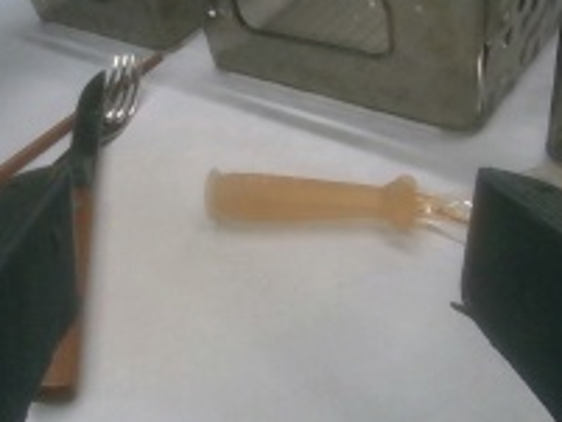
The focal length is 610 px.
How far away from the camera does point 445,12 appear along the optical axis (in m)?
0.22

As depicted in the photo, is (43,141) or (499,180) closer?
(499,180)

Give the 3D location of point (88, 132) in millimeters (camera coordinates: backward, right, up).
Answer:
(-295, -97, 39)

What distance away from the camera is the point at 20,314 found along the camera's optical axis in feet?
0.24

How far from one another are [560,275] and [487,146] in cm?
18.0

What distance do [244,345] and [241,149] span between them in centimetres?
10.3

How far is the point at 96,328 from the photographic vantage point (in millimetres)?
221

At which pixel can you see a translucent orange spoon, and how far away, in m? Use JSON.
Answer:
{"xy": [308, 199], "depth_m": 0.234}

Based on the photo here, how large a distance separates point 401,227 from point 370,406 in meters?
0.07

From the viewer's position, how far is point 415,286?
212 mm

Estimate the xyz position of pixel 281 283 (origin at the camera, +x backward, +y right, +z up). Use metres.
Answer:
(-0.222, -0.001, -0.026)

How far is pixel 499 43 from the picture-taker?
0.24 meters

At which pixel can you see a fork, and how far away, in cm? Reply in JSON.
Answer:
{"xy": [110, 99], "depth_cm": 32.2}

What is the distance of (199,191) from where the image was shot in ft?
0.87

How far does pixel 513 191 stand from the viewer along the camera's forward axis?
3.62 inches

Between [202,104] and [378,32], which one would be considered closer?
[378,32]

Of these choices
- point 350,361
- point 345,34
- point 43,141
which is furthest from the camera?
point 43,141

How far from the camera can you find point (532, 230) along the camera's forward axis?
86 mm

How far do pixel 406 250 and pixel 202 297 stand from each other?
0.07 meters
